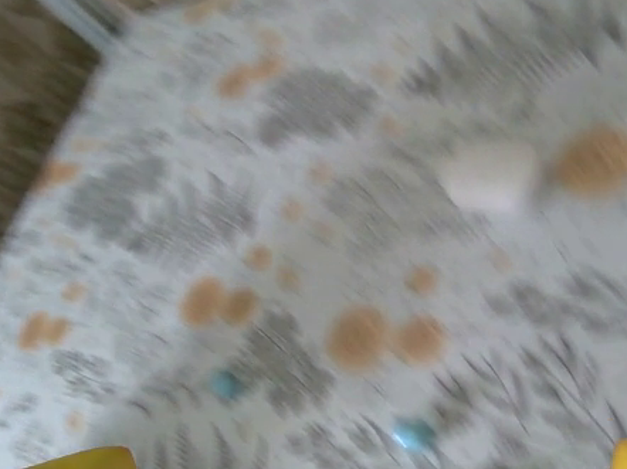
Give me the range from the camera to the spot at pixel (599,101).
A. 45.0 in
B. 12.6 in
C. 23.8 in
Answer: B
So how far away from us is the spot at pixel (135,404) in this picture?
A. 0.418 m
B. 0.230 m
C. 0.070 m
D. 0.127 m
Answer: A
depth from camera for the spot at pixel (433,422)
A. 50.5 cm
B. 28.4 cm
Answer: B
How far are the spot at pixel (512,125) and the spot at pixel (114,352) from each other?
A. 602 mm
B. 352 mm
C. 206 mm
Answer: B
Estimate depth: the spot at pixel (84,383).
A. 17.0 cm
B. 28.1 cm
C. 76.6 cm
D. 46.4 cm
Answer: D
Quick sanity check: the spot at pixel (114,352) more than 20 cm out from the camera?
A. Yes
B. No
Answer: A
